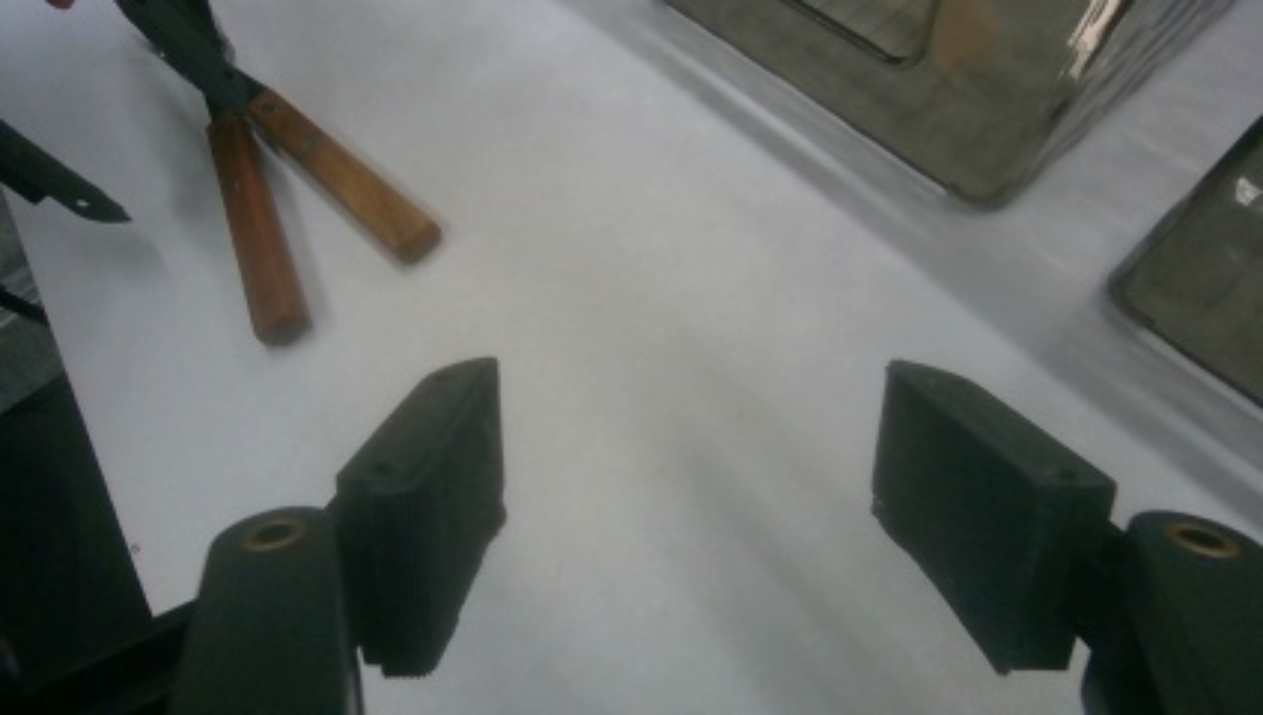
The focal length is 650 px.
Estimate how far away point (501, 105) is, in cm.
22.8
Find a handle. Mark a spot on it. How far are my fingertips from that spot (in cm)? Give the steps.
Where the fingertips would meet: at (681, 395), depth ≈ 11.2 cm
Handle: at (269, 278), depth ≈ 19.9 cm
Forward = object depth - fingertip depth = 19.9 - 11.2 = 8.7 cm
Right of the fingertips ≈ -12.0 cm
Down from the fingertips ≈ -3.1 cm
Distance = √(forward² + right² + down²) = √(8.7² + (-12.0)² + (-3.1)²) = 15.1 cm
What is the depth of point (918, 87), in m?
0.166
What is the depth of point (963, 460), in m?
0.079
